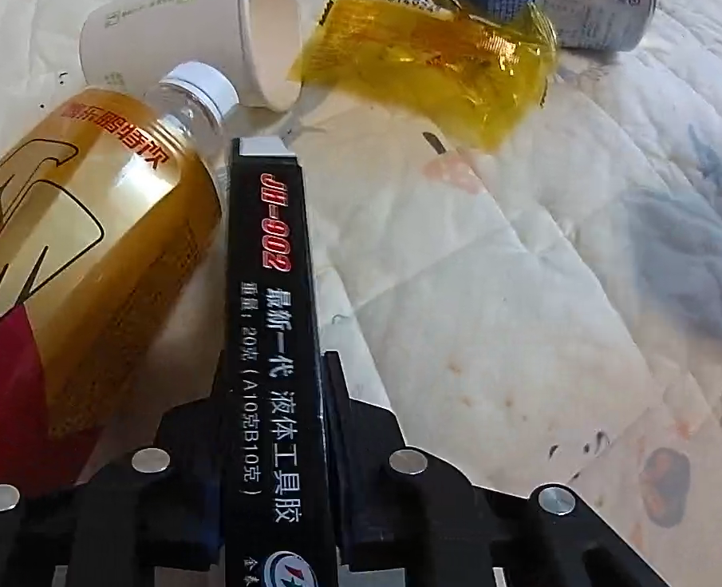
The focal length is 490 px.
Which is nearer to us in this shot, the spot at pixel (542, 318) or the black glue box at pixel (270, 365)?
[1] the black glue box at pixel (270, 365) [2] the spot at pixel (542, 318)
[1]

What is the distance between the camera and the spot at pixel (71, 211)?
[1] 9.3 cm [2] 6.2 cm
[1]

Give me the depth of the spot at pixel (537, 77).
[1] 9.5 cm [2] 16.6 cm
[2]

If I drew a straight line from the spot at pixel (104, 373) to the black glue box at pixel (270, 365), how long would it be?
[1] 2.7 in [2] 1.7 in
[2]

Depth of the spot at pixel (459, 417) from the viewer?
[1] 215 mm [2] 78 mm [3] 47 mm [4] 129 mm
[4]

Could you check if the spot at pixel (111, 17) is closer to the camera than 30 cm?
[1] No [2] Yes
[2]

